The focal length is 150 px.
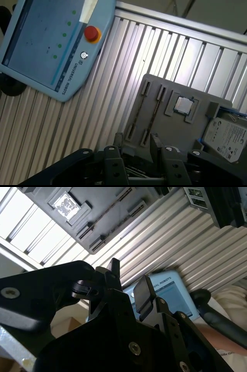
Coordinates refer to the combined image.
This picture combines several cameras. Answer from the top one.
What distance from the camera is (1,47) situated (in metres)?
0.36

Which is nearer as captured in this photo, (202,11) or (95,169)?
(95,169)

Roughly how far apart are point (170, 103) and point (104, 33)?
21.3 cm

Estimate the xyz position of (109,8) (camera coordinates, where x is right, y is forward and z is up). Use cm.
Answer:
(-3.1, 32.9, 18.6)

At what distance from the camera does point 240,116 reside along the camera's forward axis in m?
0.25

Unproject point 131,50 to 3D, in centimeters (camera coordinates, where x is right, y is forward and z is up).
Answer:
(1.8, 35.8, 10.2)

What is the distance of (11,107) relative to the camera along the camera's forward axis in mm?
408

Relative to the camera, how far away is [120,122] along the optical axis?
370mm

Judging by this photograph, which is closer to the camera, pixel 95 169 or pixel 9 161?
pixel 95 169

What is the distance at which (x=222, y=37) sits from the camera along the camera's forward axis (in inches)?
13.14

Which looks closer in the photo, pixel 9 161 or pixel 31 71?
pixel 31 71

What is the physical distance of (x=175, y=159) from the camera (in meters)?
0.10

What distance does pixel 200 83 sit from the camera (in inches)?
13.50

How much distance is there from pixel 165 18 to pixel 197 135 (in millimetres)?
277

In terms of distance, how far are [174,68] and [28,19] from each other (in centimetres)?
35.8

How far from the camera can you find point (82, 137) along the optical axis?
1.263 ft

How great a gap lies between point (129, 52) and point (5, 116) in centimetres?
37.3
